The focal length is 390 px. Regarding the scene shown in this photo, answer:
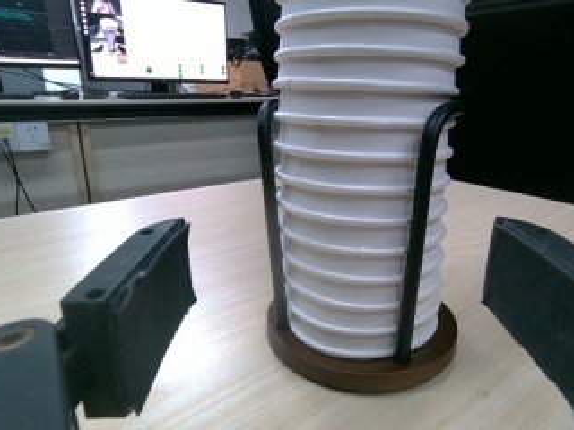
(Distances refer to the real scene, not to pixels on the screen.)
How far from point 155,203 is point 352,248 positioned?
0.38m

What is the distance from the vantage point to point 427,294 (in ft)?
0.61

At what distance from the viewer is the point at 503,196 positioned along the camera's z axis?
0.52 m

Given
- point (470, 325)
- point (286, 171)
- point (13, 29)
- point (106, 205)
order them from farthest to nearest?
point (13, 29)
point (106, 205)
point (470, 325)
point (286, 171)

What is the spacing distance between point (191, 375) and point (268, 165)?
0.11 metres

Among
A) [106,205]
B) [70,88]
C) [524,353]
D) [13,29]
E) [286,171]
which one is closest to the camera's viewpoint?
[286,171]

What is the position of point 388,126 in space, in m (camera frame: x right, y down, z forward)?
(0.040, -0.035, 0.152)

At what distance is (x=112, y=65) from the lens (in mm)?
1594

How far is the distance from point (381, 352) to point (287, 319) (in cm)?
5.2

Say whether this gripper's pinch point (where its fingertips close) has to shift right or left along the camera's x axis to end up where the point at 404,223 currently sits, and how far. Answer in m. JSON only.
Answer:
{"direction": "right", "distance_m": 0.037}

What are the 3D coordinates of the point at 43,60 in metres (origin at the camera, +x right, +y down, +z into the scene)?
(-0.915, -0.585, 1.487)

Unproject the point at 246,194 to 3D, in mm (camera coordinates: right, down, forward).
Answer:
(-55, -28, 536)

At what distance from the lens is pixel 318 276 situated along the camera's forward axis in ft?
0.59

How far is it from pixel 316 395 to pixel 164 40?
1790 millimetres

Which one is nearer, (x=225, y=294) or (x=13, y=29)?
(x=225, y=294)

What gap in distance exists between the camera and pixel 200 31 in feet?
5.71

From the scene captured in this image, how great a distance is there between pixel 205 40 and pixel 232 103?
1.432ft

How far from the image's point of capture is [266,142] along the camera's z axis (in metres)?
0.19

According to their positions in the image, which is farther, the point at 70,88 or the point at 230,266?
the point at 70,88

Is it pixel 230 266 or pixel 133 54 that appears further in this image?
pixel 133 54

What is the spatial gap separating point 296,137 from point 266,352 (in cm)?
11.8

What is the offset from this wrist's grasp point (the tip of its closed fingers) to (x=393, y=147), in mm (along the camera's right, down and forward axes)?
(30, -35, 43)

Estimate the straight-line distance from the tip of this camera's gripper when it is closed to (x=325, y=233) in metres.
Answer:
0.06

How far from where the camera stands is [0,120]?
1114mm

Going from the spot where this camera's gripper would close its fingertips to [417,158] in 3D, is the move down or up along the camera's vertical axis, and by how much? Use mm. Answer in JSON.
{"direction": "up", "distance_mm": 31}

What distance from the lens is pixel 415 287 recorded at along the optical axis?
0.557 feet

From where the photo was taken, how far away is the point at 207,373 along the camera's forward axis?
197 mm
